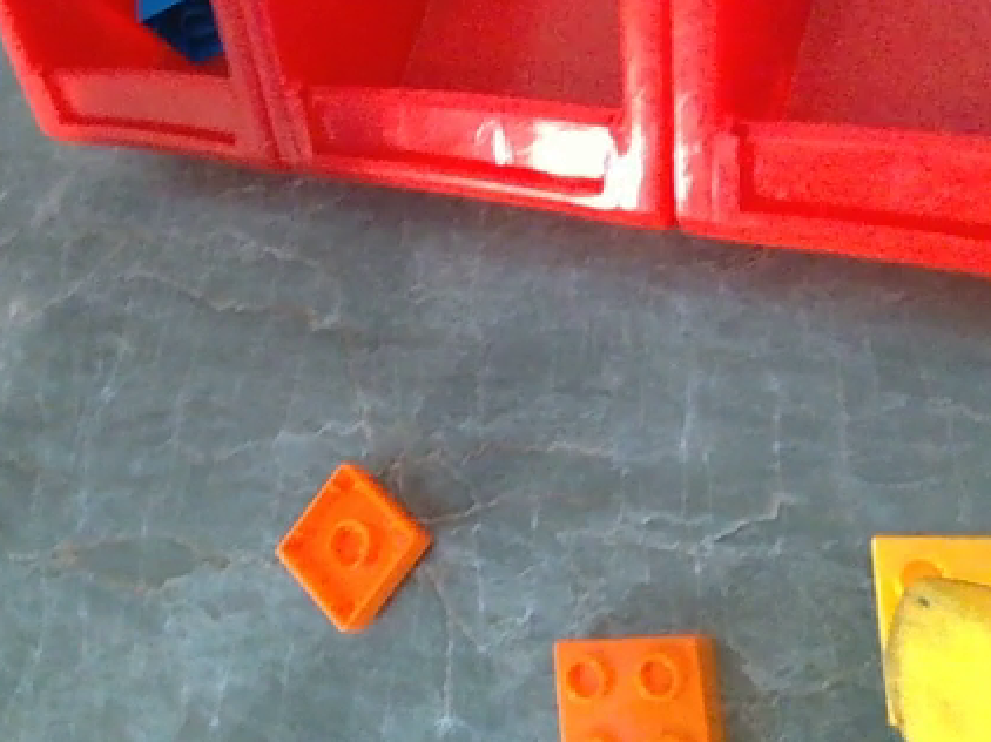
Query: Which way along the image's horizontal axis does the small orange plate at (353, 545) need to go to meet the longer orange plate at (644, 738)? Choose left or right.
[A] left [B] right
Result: [B]
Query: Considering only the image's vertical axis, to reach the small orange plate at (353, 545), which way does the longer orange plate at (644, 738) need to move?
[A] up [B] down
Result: [A]
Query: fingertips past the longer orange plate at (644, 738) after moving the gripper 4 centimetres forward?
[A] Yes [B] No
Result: [B]
